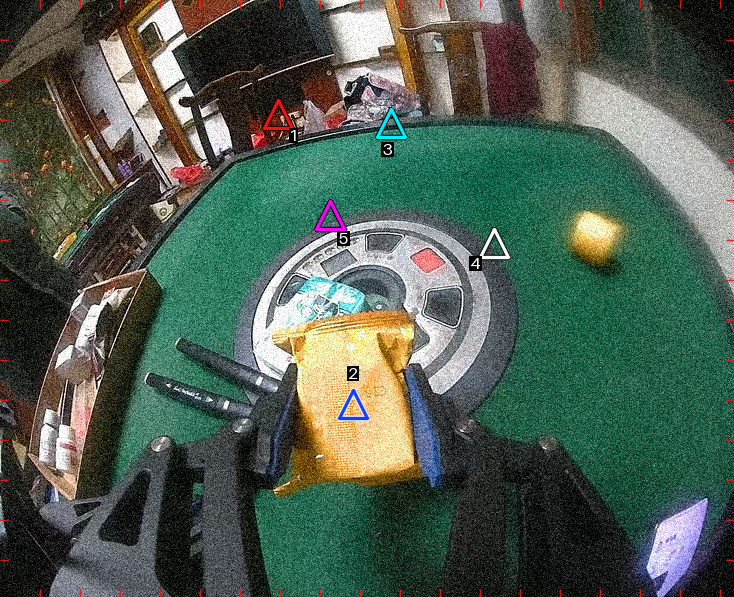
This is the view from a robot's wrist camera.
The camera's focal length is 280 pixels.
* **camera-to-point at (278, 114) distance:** 70.3 in.
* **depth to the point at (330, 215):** 12.1 in.
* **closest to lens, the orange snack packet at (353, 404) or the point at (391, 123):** The orange snack packet at (353, 404).
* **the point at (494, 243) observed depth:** 8.8 in.
